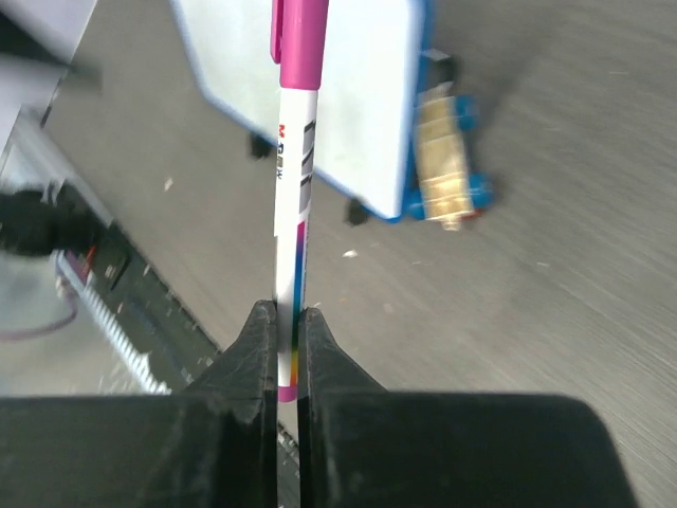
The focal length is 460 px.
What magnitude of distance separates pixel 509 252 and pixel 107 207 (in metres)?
0.545

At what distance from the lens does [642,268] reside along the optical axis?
1.143ft

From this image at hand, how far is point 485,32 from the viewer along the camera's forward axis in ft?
1.330

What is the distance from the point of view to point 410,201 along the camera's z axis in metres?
0.378

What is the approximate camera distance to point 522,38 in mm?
391

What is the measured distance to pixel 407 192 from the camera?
378 mm

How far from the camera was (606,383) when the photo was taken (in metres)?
0.355

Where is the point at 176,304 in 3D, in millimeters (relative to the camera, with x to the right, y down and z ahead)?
(-207, 64, 567)

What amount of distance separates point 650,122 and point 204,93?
1.499 ft

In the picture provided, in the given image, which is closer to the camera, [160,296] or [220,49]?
[220,49]

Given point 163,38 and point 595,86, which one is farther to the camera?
point 163,38

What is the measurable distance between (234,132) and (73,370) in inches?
17.55

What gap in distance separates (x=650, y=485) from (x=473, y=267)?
0.197 meters

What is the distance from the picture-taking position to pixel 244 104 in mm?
468

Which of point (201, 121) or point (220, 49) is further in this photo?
point (201, 121)

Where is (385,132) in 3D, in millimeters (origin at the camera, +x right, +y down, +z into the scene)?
(33, -87, 336)

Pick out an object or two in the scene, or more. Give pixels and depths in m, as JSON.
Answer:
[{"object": "small blue-and-tan block", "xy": [444, 159], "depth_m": 0.379}, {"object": "marker", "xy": [293, 213], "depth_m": 0.127}]

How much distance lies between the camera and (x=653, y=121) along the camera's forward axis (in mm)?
349
